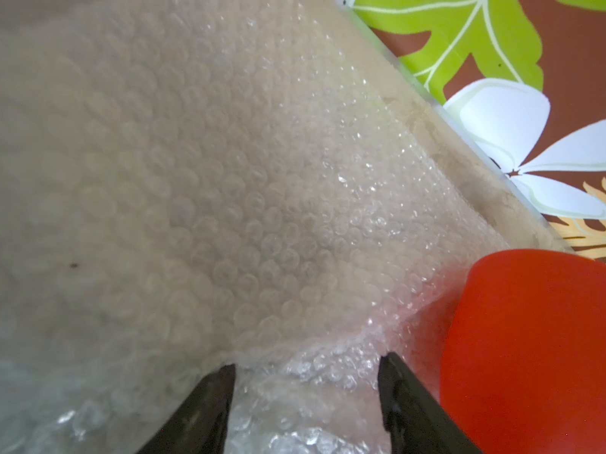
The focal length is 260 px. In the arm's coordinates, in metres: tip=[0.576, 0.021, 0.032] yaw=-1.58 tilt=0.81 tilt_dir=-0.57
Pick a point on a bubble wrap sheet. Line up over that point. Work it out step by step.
Bubble wrap sheet: at (201, 210)
Spot straight below the gripper: (289, 355)
Gap right in the picture ≈ -0.040 m
Gap up in the picture ≈ 0.055 m
Picture right, in the arm's axes = (cos(yaw), sin(yaw)) = (cos(-1.58), sin(-1.58)) = (-0.009, -1.000)
Picture up, in the arm's axes = (-sin(yaw), cos(yaw)) = (1.000, -0.009)
Move = gap right × picture right + gap up × picture up = -0.040 × (-0.009, -1.000) + 0.055 × (1.000, -0.009) = (0.055, 0.040) m
Goal = tip + move = (0.576, 0.021) + (0.055, 0.040) = (0.631, 0.061) m
Length of the move = √(0.055² + 0.040²) = 0.068 m
Lined up before the move (within 0.02 m)? 0.068 ≥ 0.02, so no
